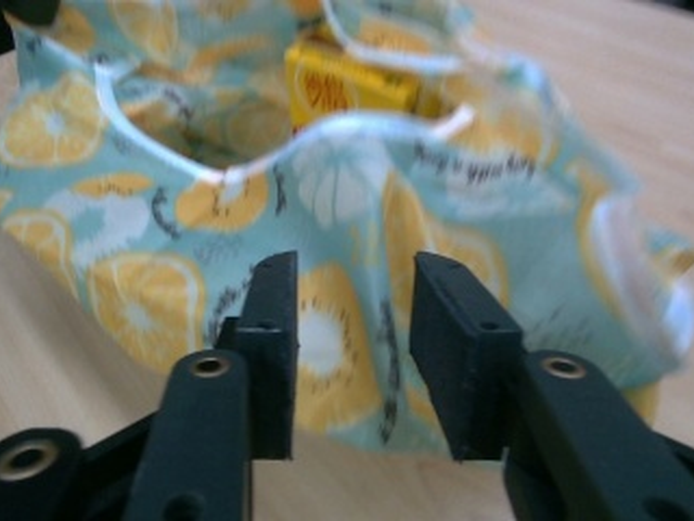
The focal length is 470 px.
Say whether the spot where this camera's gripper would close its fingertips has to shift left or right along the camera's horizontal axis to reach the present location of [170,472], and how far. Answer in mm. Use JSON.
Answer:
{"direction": "left", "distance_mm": 20}

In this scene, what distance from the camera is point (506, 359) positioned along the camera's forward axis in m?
0.075

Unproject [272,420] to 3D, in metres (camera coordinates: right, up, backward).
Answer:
(-0.012, -0.026, -0.075)

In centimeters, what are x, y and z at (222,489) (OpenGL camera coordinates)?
(-1.3, -2.4, -4.8)

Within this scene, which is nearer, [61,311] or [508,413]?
[508,413]

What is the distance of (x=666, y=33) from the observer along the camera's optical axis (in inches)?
16.49

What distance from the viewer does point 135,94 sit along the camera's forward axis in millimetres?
214

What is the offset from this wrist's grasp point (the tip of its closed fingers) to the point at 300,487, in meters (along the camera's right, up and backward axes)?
(-0.021, -0.090, -0.086)

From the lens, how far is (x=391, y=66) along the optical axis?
196mm

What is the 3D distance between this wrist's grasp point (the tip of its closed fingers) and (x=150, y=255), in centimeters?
8.7

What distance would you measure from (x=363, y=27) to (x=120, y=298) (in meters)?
0.154

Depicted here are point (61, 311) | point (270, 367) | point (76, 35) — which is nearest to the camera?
point (270, 367)

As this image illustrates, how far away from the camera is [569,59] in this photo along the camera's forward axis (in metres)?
0.397

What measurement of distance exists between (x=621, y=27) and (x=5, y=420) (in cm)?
53.7

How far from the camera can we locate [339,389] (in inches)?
5.93

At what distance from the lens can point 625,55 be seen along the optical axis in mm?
398

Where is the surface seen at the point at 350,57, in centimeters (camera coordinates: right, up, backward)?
(0.1, 8.7, -20.3)

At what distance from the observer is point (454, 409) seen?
0.080 m

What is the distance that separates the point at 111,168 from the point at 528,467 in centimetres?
18.0

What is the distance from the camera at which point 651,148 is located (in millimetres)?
327

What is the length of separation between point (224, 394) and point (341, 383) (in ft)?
0.304

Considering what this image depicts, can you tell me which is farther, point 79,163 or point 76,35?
point 76,35

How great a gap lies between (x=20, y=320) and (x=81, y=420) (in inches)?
3.04

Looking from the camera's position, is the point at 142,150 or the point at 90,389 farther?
the point at 90,389

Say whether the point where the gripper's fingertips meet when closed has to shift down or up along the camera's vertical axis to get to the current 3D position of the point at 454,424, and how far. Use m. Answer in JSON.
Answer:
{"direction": "down", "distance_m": 0.021}

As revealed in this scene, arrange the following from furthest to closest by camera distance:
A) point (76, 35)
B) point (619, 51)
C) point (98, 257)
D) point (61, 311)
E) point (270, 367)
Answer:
point (619, 51) → point (61, 311) → point (76, 35) → point (98, 257) → point (270, 367)

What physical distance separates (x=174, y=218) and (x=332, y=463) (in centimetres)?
12.3
